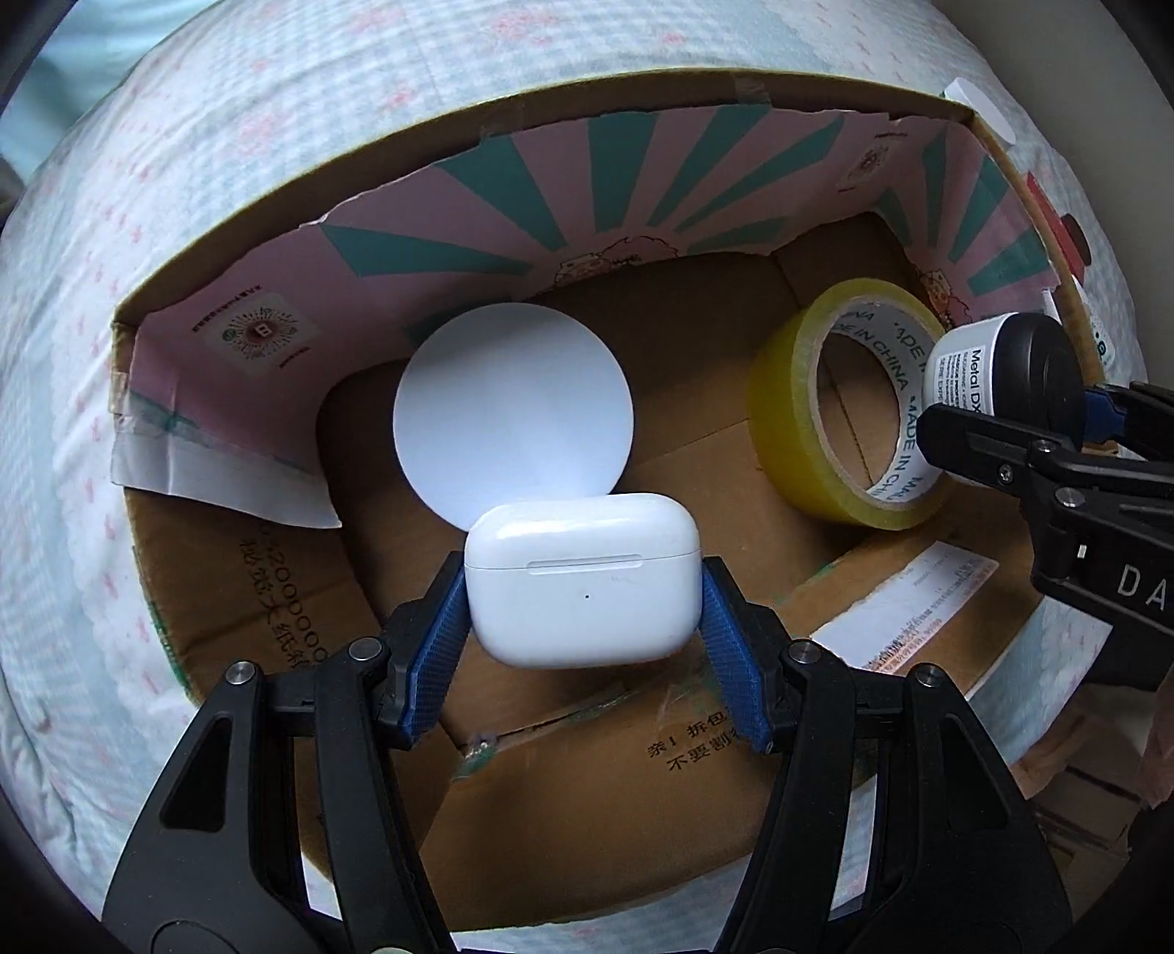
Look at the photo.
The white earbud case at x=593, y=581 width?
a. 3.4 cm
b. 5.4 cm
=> b. 5.4 cm
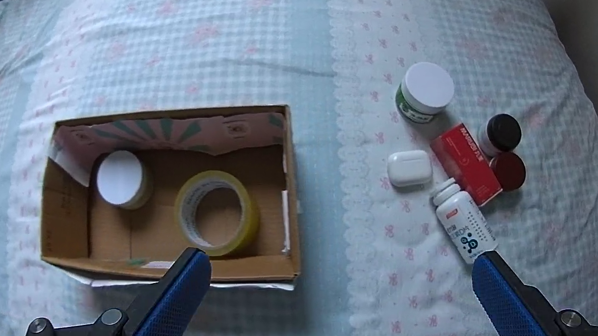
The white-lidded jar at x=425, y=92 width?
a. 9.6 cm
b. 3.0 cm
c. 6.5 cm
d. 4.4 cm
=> c. 6.5 cm
